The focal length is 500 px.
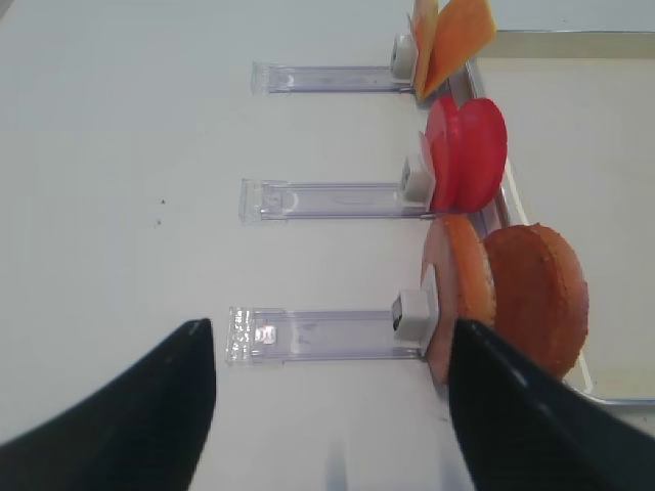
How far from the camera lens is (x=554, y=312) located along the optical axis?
0.253 metres

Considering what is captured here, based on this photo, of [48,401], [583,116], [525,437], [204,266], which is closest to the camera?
[525,437]

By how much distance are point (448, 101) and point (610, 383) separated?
21.2cm

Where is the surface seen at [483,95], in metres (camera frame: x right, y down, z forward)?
(0.143, -0.117, 0.465)

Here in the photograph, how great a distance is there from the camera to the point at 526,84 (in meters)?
0.480

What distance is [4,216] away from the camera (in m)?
0.386

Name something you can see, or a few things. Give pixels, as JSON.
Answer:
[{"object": "clear holder", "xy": [328, 336]}]

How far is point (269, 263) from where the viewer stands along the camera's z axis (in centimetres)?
36.4

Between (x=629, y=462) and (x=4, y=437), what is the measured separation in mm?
336

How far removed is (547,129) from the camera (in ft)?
1.461

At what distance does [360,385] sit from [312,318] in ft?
0.177

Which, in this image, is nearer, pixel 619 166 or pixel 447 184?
pixel 447 184

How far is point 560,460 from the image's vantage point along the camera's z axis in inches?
2.66

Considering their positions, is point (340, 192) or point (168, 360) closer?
point (168, 360)

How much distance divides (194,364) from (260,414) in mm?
217

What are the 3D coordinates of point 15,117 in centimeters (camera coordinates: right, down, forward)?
(-27.8, -9.4, 44.9)

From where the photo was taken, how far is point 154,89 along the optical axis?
18.58 inches

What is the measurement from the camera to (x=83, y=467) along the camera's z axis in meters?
0.062
